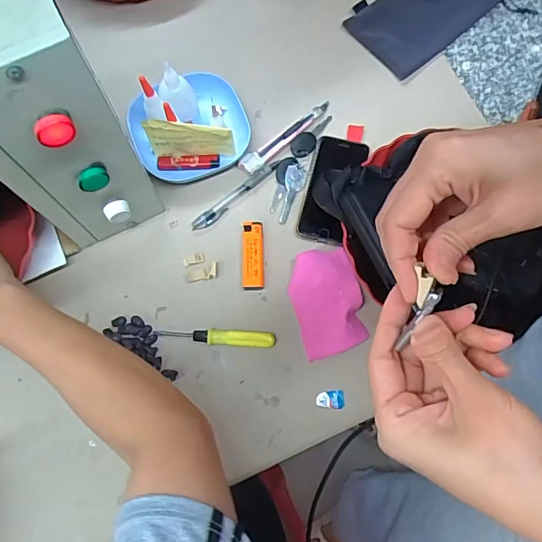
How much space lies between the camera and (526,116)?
60.5cm

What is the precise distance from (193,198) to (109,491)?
1.128 feet

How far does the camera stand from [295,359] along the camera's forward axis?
0.53m

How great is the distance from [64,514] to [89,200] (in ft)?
1.08

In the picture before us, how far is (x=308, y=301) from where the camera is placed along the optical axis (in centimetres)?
53.9

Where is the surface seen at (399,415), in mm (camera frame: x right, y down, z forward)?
(64, 72, 235)

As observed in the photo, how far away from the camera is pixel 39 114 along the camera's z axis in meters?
0.35

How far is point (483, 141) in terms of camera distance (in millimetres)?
229

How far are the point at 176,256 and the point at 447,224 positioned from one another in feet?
1.22

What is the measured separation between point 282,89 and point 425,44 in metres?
0.21

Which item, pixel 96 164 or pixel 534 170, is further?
pixel 96 164

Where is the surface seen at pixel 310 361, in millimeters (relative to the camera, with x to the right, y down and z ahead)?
(45, 101, 525)

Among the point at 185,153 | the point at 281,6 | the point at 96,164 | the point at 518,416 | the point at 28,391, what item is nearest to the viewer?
the point at 518,416

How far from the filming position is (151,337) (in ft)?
1.75

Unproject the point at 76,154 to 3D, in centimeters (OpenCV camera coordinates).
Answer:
(-17.1, -10.2, 41.3)

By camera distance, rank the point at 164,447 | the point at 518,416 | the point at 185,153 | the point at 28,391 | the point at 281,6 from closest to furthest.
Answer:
the point at 518,416 < the point at 164,447 < the point at 28,391 < the point at 185,153 < the point at 281,6

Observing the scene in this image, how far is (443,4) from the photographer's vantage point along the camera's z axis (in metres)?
0.66

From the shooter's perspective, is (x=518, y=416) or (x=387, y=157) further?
(x=387, y=157)

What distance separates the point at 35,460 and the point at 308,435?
29.4cm

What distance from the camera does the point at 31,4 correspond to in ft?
1.04

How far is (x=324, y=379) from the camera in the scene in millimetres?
521

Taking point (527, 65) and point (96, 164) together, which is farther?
point (527, 65)

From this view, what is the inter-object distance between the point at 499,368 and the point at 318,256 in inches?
12.77
